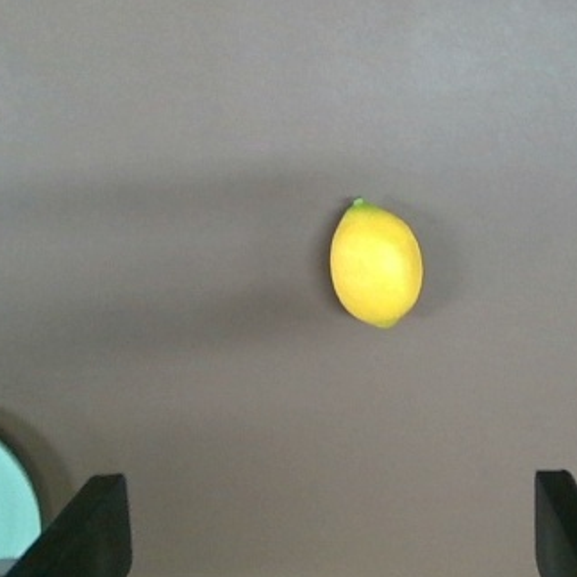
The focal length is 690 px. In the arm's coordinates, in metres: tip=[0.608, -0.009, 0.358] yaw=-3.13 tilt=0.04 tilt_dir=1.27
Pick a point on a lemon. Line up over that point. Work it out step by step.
Lemon: at (377, 258)
Where the gripper would land: (364, 250)
Gap right in the image ≈ 0.009 m
Gap up in the image ≈ -0.006 m
Image right, in the arm's axes = (cos(yaw), sin(yaw)) = (cos(-3.13), sin(-3.13)) = (-1.000, -0.012)
Image up, in the arm's axes = (-sin(yaw), cos(yaw)) = (0.012, -1.000)
Move = gap right * image right + gap up * image up = 0.009 * (-1.000, -0.012) + (-0.006) * (0.012, -1.000) = (-0.009, 0.006) m
Goal = tip + move = (0.608, -0.009) + (-0.009, 0.006) = (0.599, -0.003) m
Distance to move = sqrt((-0.009)^2 + 0.006^2) = 0.011 m
Lined up already (within 0.02 m)? 0.011 < 0.02, so yes
